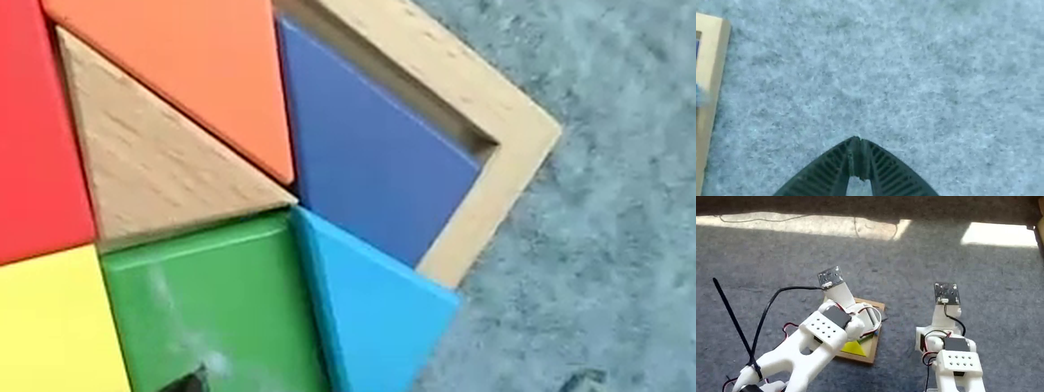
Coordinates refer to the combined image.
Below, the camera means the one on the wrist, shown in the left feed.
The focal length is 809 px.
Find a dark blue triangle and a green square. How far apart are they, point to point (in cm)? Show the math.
Dark blue triangle: at (371, 153), depth ≈ 14.2 cm
Green square: at (220, 315), depth ≈ 14.3 cm
Difference across the image ≈ 3.9 cm
Depth difference = 14.3 - 14.2 = 0.1 cm
Total distance = √(difference across the image² + depth difference²) = √(3.9² + 0.1²) = 3.9 cm
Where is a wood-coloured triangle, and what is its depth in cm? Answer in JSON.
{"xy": [157, 162], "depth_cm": 13.2}
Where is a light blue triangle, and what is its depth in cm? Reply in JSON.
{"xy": [381, 323], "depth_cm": 14.8}
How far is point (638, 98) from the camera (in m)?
0.162
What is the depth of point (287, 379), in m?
0.151
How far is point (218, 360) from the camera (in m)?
0.146
